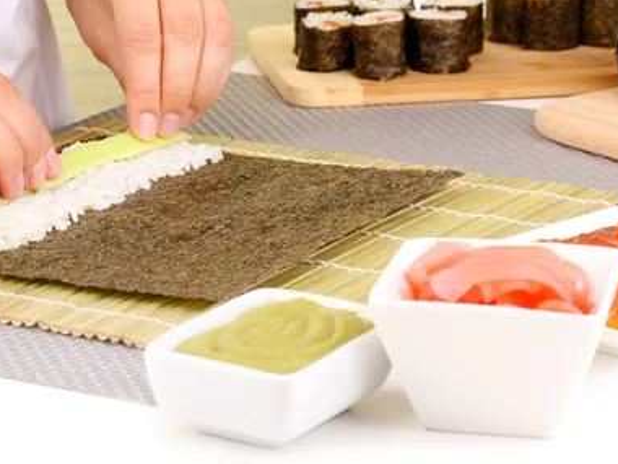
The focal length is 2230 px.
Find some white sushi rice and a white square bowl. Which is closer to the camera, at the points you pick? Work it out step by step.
White sushi rice: pixel (47, 207), depth ≈ 95.7 cm
White square bowl: pixel (493, 349), depth ≈ 74.4 cm
Depths: 74.4 < 95.7
Closer to the camera: white square bowl
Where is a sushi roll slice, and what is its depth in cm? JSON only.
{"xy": [552, 17], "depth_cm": 125.2}
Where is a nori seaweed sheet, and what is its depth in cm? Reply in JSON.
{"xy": [204, 228], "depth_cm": 92.7}
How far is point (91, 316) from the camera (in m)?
0.861
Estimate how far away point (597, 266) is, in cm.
78.1
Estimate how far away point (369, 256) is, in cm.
90.5
